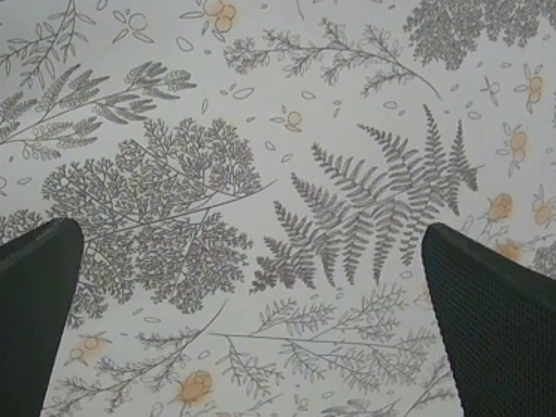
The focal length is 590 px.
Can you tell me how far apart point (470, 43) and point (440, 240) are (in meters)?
0.233

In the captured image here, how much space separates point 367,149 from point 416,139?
33 millimetres

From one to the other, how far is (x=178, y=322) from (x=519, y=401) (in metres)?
0.242

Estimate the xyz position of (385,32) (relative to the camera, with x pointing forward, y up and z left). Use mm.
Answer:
(311, 95, -58)

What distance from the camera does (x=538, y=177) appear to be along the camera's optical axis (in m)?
0.388

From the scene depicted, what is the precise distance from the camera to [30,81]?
25.2 centimetres

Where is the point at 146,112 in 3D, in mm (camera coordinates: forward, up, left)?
(276, 46, 63)

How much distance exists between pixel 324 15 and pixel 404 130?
0.274 feet

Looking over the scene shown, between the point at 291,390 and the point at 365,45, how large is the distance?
20.9cm

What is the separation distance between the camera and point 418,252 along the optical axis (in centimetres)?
36.8

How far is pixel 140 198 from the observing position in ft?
0.950

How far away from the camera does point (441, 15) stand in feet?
1.054

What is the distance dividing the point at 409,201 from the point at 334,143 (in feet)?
0.213

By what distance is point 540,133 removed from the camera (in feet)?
1.233

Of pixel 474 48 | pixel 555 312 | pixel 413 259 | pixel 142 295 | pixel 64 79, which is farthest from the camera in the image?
pixel 413 259

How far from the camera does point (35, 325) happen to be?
12.1 cm

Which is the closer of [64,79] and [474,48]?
[64,79]

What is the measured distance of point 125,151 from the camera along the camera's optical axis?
0.279 m

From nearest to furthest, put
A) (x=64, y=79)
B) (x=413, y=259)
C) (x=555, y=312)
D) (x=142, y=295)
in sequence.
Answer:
(x=555, y=312), (x=64, y=79), (x=142, y=295), (x=413, y=259)

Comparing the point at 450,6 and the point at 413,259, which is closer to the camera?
the point at 450,6

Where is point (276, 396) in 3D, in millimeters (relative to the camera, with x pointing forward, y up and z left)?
(361, -113, 1)

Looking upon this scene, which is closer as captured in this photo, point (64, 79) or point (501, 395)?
point (501, 395)

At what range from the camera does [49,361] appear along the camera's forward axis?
131 millimetres
